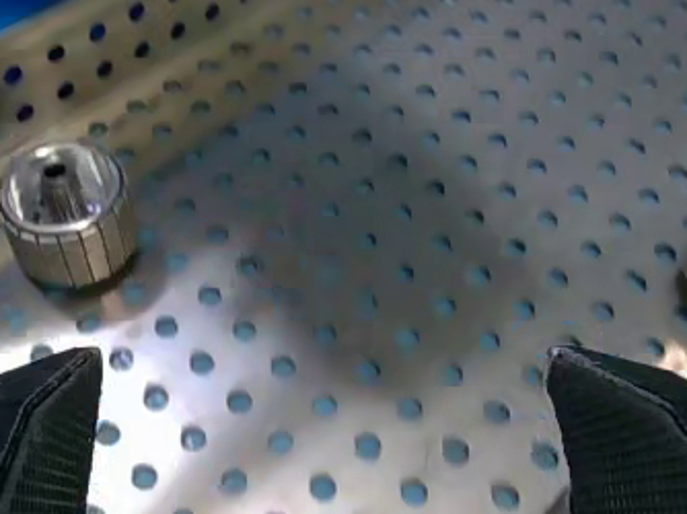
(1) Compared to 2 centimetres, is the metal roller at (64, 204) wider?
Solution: yes
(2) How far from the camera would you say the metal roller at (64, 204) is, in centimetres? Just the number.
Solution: 21.1
